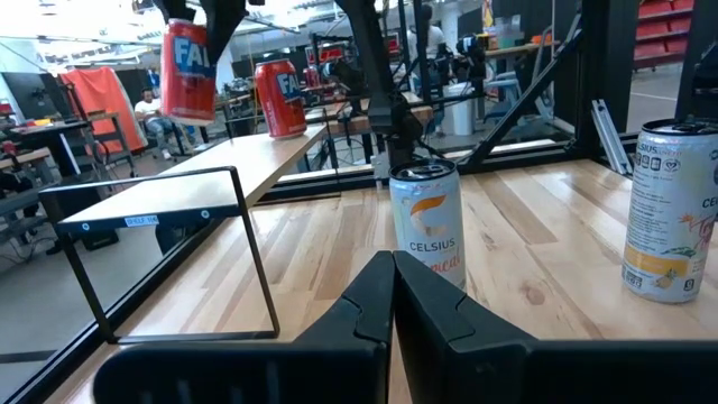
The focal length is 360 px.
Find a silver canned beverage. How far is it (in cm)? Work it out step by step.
Pixel: (424, 189)
Opposite edges: (396, 229), (462, 222)
Size in pixels = sqrt((462 - 396)^2 + (229 - 222)^2) = 66 px
Real size: about 5.5 cm
Depth = focal length * real size / size in pixels = 360 * 5.5 / 66 = 30.0 cm
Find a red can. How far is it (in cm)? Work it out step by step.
Pixel: (275, 74)
Opposite edges: (261, 104), (301, 93)
Size in pixels = sqrt((301 - 261)^2 + (104 - 93)^2) = 41 px
Real size: about 6.9 cm
Depth = focal length * real size / size in pixels = 360 * 6.9 / 41 = 60.6 cm
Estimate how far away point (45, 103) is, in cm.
355.9
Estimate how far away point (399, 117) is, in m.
0.701
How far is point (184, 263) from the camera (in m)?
0.567
